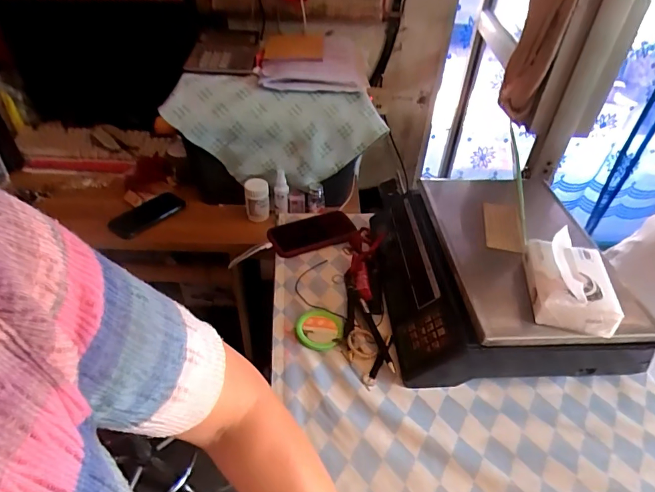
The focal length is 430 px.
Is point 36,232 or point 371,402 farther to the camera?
point 371,402

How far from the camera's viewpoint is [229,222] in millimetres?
1038

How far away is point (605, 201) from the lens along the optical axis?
1.991 metres

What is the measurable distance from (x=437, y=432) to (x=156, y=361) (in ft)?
1.242

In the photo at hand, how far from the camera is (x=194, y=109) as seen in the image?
968 millimetres

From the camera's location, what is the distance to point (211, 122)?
3.183ft

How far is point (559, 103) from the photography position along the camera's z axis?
79.1 cm

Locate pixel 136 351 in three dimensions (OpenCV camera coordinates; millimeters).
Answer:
(-116, 64, 261)

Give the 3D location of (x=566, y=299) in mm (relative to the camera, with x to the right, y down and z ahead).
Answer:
(278, 63, 502)

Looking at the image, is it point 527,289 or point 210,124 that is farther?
point 210,124

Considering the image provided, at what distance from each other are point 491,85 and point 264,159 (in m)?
1.084

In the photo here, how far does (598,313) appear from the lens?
498 mm

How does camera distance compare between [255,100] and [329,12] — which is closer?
[255,100]

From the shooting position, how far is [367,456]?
496mm

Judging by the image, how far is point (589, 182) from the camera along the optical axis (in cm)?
193.8

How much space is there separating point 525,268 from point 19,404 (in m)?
0.553

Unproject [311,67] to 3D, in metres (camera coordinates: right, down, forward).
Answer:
(-0.039, -0.426, 1.031)

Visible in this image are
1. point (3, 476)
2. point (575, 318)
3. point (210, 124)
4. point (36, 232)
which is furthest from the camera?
point (210, 124)

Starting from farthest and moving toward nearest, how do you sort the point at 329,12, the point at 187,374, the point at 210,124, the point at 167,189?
the point at 329,12 → the point at 167,189 → the point at 210,124 → the point at 187,374

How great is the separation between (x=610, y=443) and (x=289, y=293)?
0.471 meters

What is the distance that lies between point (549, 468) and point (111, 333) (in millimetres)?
501

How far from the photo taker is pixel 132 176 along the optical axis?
1196 mm

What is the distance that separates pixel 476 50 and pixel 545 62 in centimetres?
83.1
